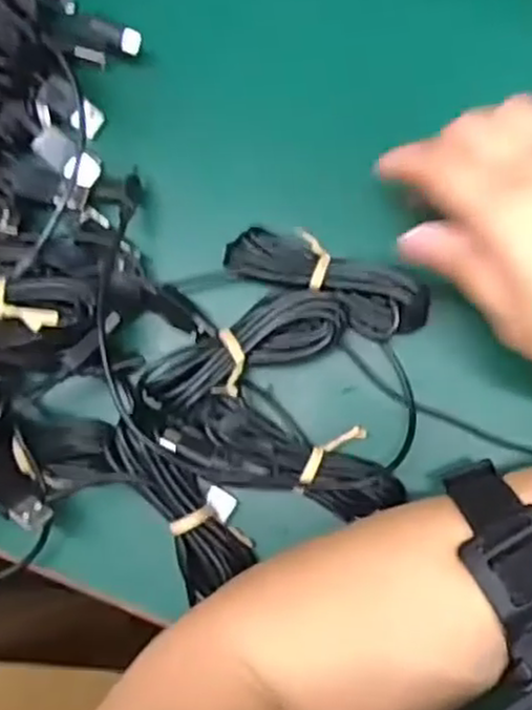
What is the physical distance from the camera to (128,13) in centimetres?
37.7

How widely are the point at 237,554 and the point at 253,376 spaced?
7.6 centimetres

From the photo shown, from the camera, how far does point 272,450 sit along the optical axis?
1.062ft

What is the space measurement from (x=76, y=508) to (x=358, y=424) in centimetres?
12.9

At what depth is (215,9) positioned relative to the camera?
15.05 inches

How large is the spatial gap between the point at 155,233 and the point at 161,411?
8.7cm

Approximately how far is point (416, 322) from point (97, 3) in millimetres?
213

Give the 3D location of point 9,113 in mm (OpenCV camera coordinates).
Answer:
(-115, -108, 360)

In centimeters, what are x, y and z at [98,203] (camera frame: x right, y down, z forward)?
(-7.6, -6.8, 36.2)

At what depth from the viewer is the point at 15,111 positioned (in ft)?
1.18

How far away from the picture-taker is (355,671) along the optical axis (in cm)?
26.9

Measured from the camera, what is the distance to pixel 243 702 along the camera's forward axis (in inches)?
9.97

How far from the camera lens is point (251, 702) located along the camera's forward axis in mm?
254

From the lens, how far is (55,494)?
1.077 ft

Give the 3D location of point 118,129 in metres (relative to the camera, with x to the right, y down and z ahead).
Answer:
(-0.069, -0.104, 0.372)

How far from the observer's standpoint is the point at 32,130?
360 millimetres
